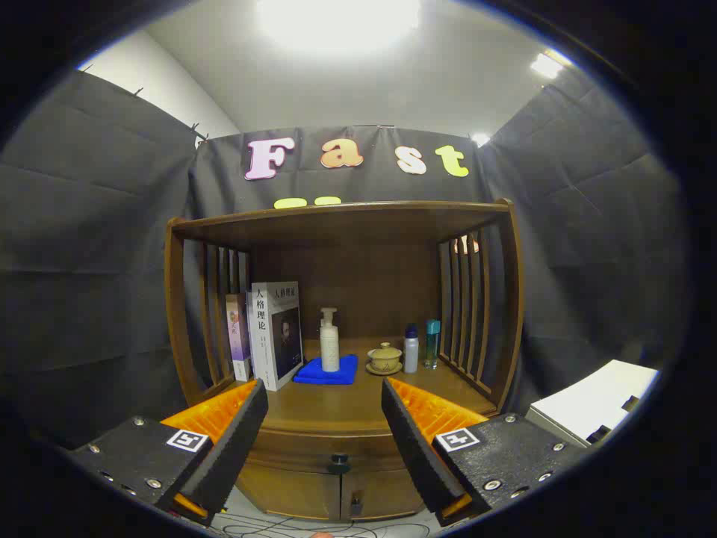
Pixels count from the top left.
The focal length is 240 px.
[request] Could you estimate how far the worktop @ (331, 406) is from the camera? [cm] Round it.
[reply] 38
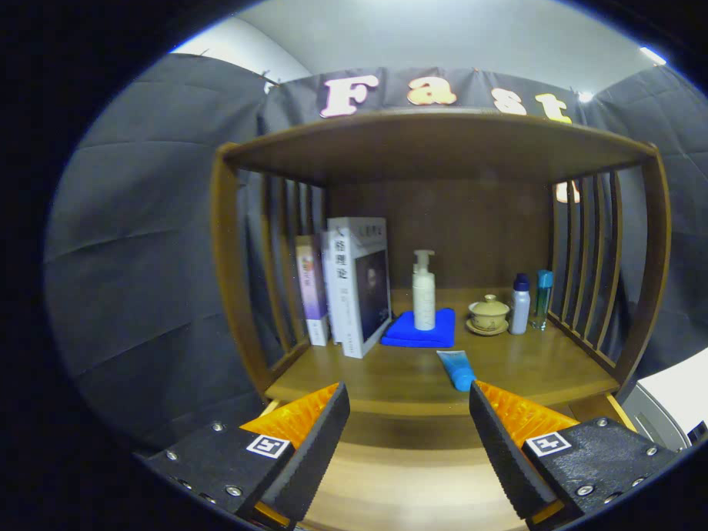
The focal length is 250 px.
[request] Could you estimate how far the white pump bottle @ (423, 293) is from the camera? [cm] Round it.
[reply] 46
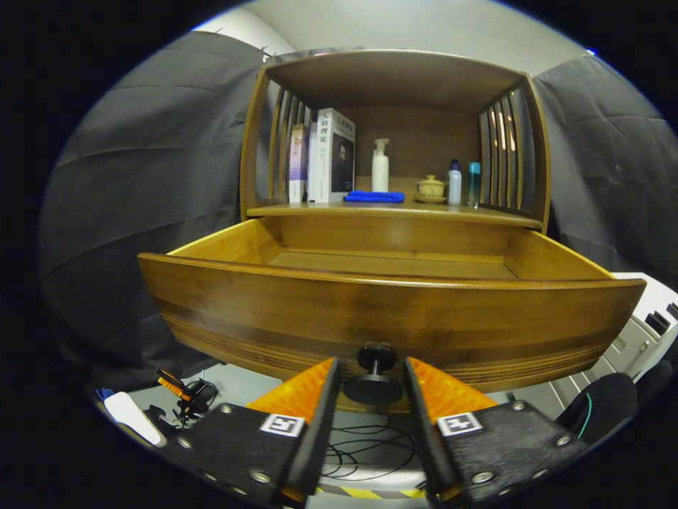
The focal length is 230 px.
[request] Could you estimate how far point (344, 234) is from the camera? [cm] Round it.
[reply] 47
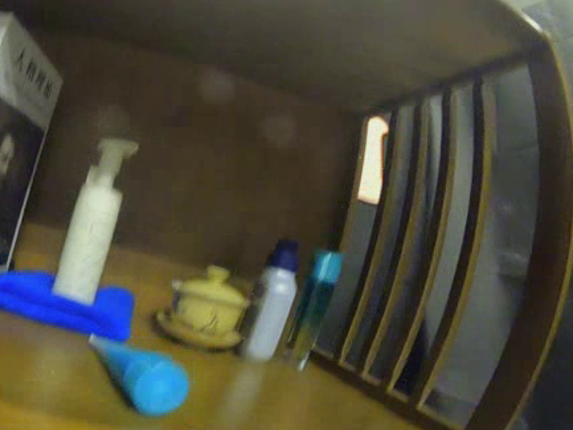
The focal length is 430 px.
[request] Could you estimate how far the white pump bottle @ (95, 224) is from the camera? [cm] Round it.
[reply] 37
